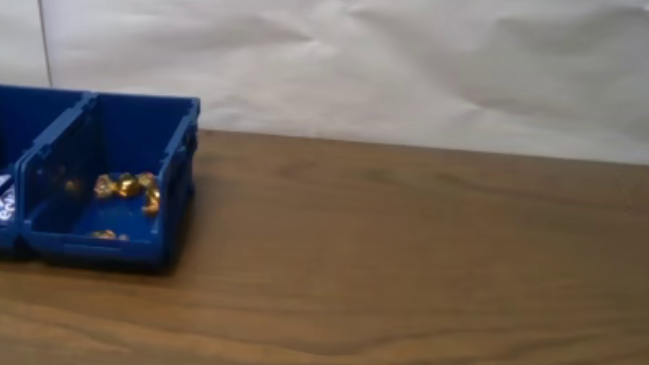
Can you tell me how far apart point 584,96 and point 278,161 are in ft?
1.087

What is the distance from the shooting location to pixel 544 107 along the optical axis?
24.35 inches

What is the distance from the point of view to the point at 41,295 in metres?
0.339

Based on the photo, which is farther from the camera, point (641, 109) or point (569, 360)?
point (641, 109)

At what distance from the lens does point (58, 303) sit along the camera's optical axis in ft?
1.094

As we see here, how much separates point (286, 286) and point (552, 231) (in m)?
0.258

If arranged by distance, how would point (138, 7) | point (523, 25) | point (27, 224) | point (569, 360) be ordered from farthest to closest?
point (523, 25) → point (138, 7) → point (569, 360) → point (27, 224)

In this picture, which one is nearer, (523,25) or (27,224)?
(27,224)

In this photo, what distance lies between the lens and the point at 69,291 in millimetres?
344

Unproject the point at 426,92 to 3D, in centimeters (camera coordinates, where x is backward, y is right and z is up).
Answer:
(-60.0, 10.5, 9.5)

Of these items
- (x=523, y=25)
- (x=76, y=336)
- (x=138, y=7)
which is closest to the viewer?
(x=76, y=336)

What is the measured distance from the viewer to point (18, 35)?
21.48 inches

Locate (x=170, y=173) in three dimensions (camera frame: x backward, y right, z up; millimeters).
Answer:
(-365, -108, 6)

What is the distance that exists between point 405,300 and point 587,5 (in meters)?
0.368

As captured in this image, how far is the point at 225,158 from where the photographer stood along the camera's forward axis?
1.823 ft

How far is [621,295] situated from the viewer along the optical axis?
0.434 m

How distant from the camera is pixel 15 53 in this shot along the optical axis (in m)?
0.555

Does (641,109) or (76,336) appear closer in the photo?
(76,336)

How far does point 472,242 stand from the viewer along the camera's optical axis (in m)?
0.470

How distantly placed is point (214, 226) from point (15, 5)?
1.098 ft

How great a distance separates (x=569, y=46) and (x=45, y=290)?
542 millimetres

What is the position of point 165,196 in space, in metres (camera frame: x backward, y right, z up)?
(-0.353, -0.108, -0.010)

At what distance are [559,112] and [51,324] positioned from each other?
546 millimetres
